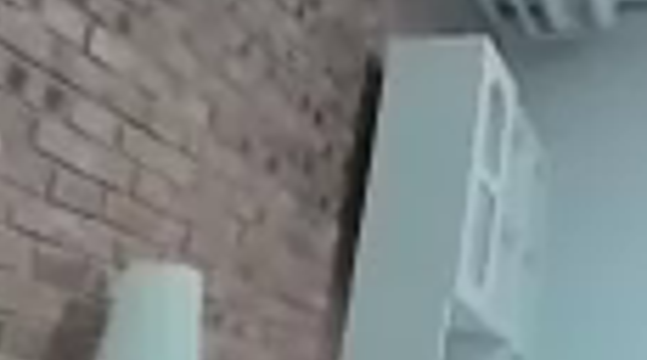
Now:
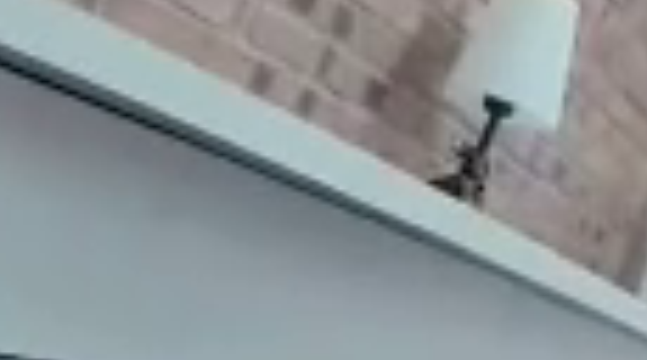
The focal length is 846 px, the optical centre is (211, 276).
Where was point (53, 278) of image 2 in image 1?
out of view
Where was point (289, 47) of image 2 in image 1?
out of view
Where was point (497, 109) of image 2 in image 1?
out of view
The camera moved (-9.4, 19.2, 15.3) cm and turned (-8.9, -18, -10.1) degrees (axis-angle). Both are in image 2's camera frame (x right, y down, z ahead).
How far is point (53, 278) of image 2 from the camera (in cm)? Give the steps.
Match in image 1: out of view, so can't triangulate
Depth by eye ≈ 23.9 cm
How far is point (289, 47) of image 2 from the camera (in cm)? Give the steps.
Match in image 1: out of view, so can't triangulate
Depth by eye ≈ 97.7 cm
